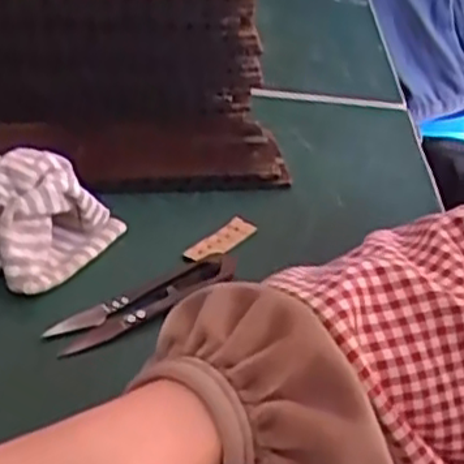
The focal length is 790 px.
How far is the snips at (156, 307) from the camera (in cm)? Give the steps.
Opposite edges: (60, 351), (234, 274)
Real span ≈ 9.1 cm
Span in pixels = √((234 − 60)² + (351 − 274)²) = 190 px
Depth = focal length × real span ÷ span in pixels = 790 × 9.1 ÷ 190 = 37.8 cm
